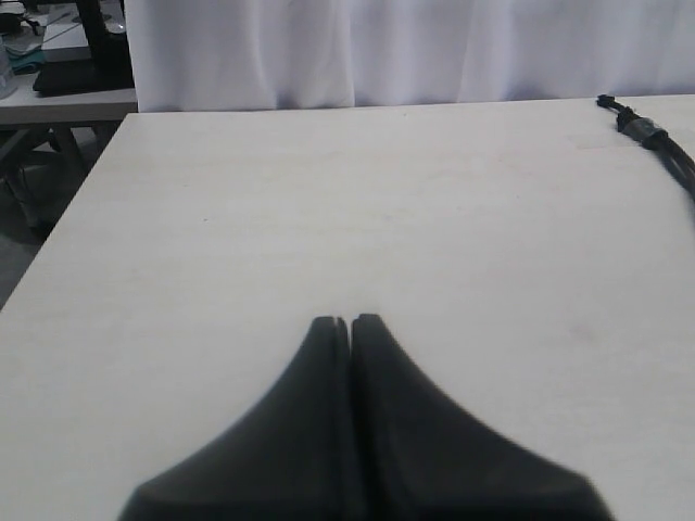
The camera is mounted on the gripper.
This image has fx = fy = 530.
Operator: For the log: distance between point (268,230) and point (333,335)?
(a) 37 mm (b) 167 mm (c) 78 mm (d) 357 mm
Robot: d
Operator: Check if point (560,433) is closer to camera than point (51,87).
(a) No (b) Yes
Robot: b
Operator: Quick one: point (333,335) or point (437,154), which is farther out from the camera?
(a) point (437,154) (b) point (333,335)
Robot: a
Operator: What's the depth to point (306,201)?
(a) 60 mm (b) 244 mm (c) 121 mm (d) 493 mm
Robot: d
Operator: Compute the depth of point (149,461) in camera coordinates.
(a) 178 mm (b) 68 mm (c) 110 mm (d) 287 mm
Robot: d
Operator: Can you tell how far point (268,230) is from the camera?
(a) 456 mm (b) 803 mm (c) 259 mm (d) 147 mm
Robot: a
Operator: what is distance between point (306,201) and point (560,433)
(a) 136 mm (b) 64 mm (c) 286 mm
Robot: c
